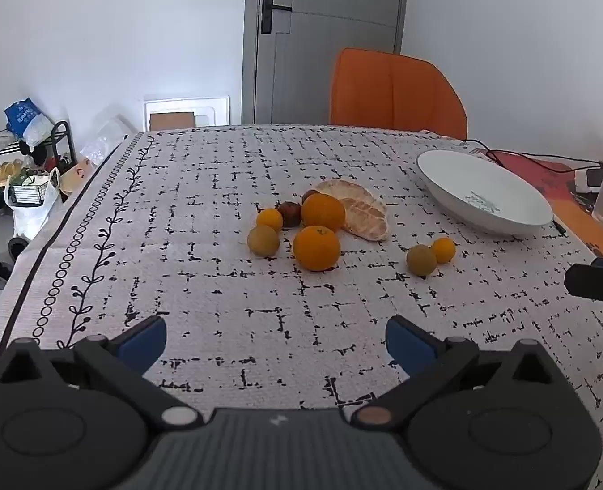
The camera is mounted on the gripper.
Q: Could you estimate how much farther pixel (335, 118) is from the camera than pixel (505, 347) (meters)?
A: 0.55 m
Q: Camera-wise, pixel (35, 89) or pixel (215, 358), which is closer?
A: pixel (215, 358)
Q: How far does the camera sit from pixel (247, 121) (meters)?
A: 1.72 m
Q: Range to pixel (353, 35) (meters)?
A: 1.55 m
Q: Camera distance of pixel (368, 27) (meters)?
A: 1.54 m
